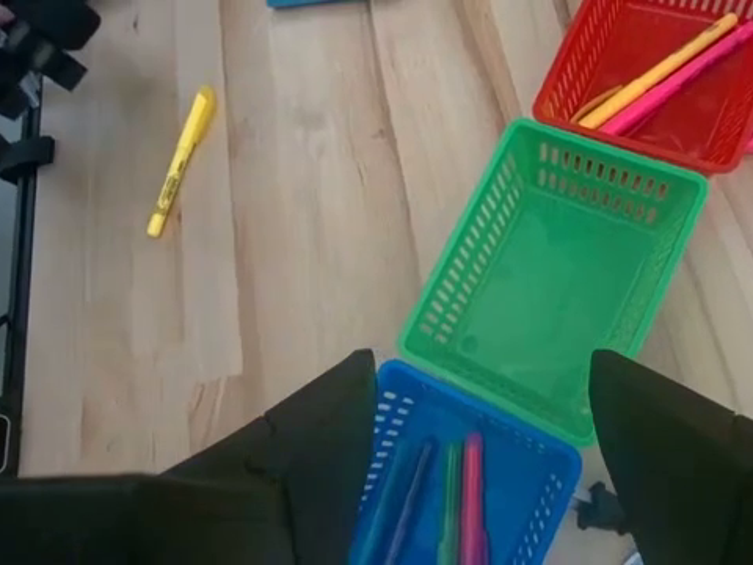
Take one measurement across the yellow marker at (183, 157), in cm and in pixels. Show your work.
Physical span ≈ 13.5 cm
Endpoints: (152, 236), (211, 87)
Span in pixels = √((211 - 152)² + (236 - 87)²) = 160 px
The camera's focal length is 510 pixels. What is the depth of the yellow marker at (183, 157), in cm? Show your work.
Distance from the camera = focal length · physical span / span in pixels = 510 · 13.5 / 160 = 43.0 cm
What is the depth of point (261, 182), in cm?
39.9
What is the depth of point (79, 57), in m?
0.490
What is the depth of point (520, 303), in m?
0.323
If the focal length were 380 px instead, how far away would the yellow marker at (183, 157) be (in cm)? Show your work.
Distance from the camera = focal length · physical span / span in pixels = 380 · 13.5 / 160 = 32.1 cm
